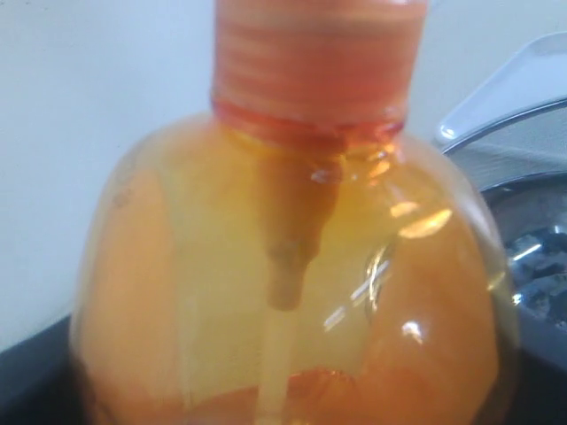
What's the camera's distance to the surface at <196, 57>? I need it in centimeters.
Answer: Somewhere near 50.1 centimeters.
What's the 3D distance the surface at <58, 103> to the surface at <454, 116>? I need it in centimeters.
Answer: Around 38.8 centimeters, point to point.
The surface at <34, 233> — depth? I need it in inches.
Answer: I'd say 18.0 inches.
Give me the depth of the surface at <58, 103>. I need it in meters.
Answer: Roughly 0.437 meters from the viewpoint.
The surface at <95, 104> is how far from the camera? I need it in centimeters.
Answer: Estimated at 45.6 centimeters.
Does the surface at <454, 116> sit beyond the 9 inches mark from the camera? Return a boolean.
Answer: true
